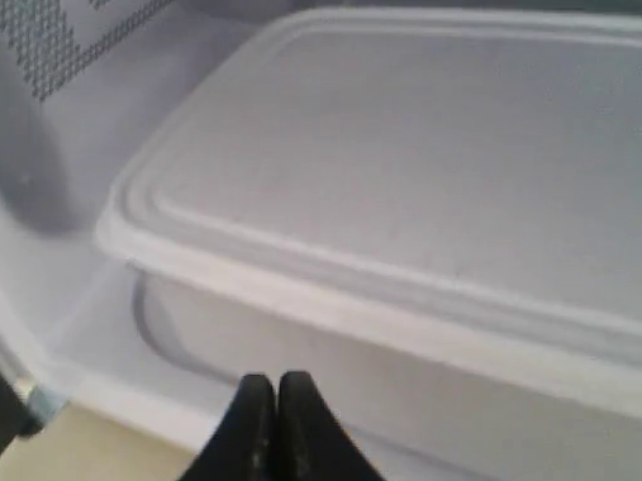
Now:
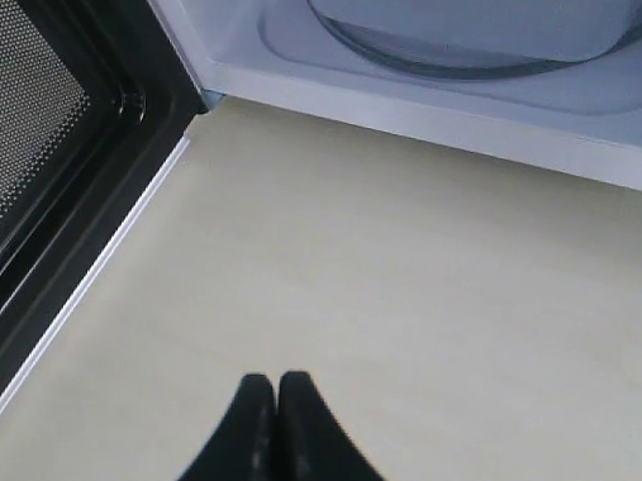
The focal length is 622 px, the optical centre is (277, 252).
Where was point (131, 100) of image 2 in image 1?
out of view
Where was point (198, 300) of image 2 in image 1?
out of view
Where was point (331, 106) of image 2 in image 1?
hidden
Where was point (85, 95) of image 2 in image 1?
out of view
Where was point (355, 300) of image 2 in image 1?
out of view
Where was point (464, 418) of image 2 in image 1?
out of view
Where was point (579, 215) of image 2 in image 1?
out of view
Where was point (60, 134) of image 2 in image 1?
out of view
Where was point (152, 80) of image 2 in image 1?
out of view
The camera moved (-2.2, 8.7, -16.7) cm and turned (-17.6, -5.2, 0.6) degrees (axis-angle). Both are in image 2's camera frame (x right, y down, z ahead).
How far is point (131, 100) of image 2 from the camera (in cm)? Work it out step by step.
Match in image 1: out of view, so can't triangulate
Estimated depth ≈ 39.8 cm
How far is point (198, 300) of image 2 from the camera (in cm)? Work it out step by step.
Match in image 1: out of view, so can't triangulate
Estimated depth ≈ 38.5 cm
